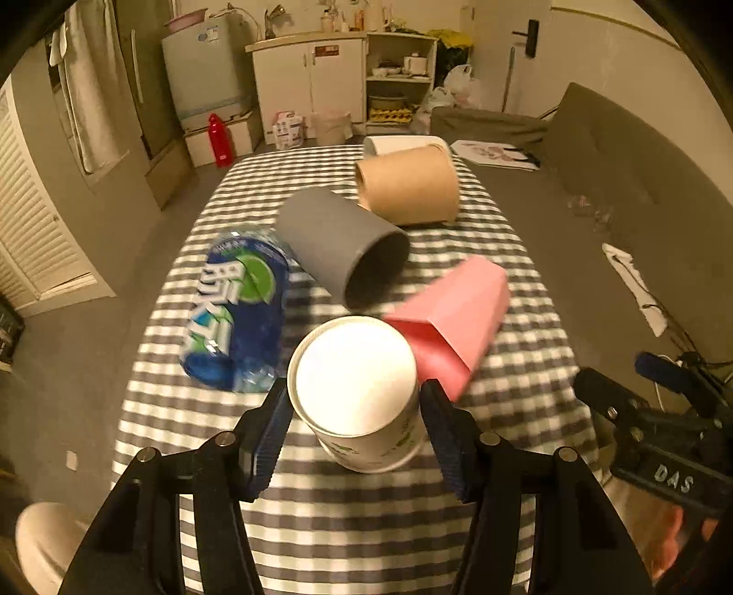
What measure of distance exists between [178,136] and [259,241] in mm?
2008

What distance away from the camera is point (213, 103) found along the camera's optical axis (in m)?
1.258

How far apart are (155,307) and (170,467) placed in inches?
9.12

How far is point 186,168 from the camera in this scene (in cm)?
151.2

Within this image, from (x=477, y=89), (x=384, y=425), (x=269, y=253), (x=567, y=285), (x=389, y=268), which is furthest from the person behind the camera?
(x=477, y=89)

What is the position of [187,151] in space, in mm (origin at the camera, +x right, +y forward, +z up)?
(-1193, 1486, 1146)

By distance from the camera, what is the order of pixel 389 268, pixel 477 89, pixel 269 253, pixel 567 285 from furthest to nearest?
1. pixel 477 89
2. pixel 567 285
3. pixel 389 268
4. pixel 269 253

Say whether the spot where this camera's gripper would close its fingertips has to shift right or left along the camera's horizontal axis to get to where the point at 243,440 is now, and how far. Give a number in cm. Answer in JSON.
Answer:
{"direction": "left", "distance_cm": 3.3}

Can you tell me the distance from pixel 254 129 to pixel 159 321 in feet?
6.233

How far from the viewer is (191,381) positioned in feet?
0.623

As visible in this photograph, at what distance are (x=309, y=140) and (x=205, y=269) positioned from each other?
1.887 m

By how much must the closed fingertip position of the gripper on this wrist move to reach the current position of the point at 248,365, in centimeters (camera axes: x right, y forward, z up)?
(-6.0, 1.9, 0.6)

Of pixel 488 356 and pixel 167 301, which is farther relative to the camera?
pixel 167 301

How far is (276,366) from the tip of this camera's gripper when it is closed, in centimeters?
5.7

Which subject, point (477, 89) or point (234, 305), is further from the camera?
point (477, 89)

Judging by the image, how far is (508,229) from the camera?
0.955ft

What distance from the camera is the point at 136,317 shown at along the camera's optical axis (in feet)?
2.803

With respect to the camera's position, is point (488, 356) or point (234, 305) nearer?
point (234, 305)

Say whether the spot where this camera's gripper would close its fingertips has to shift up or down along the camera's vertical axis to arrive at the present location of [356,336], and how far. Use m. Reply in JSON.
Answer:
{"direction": "up", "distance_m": 0.025}

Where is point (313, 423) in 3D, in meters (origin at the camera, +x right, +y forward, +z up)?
(-0.016, 0.099, -0.041)

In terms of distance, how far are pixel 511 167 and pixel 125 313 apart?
159.5cm

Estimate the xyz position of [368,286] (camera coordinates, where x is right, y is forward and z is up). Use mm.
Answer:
(10, 230, 22)

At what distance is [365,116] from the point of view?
159.5 centimetres

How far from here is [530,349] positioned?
19.8cm

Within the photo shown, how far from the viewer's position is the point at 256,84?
1.421 metres

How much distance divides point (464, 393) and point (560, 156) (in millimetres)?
1164

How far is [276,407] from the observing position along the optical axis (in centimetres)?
9.3
